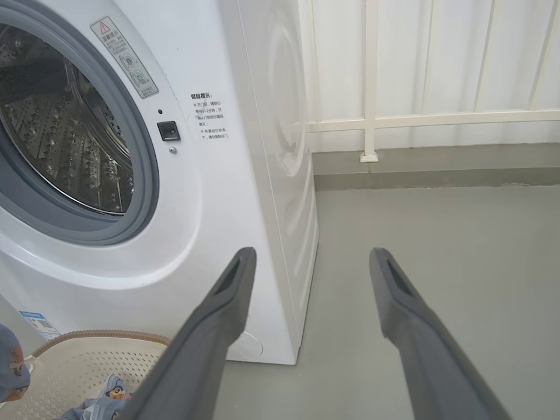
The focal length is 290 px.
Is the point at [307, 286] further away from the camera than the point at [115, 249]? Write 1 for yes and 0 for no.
1

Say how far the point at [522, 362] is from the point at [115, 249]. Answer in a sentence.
Going straight from the point at [522, 362] to the point at [115, 249] covers 27.7 in.

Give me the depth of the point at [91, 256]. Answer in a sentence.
Measured from the camera, the point at [91, 256] is 19.2 in away.

